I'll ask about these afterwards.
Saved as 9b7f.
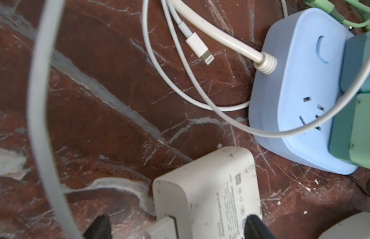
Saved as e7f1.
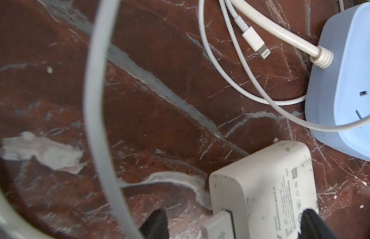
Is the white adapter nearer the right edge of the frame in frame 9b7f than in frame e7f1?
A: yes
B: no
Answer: B: no
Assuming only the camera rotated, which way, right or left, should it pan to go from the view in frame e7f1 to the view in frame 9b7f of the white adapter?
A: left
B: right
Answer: B: right
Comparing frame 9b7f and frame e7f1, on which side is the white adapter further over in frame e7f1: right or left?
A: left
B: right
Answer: B: right
